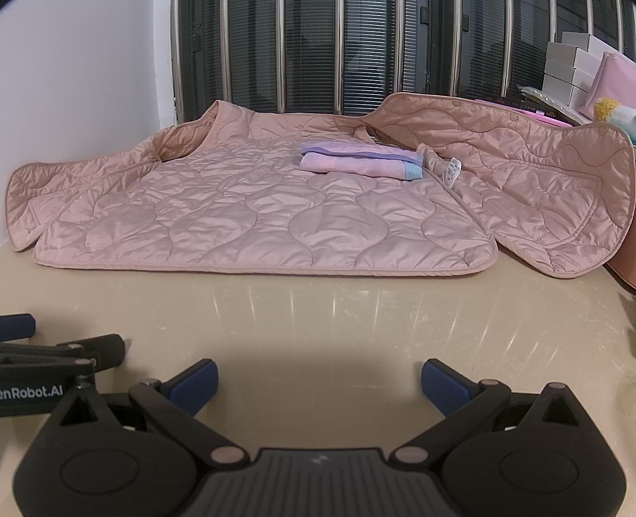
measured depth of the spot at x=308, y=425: 12.8 cm
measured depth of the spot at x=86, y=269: 24.1 cm
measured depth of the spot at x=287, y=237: 26.1 cm
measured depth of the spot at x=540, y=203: 32.4 cm
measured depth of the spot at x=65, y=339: 16.5 cm
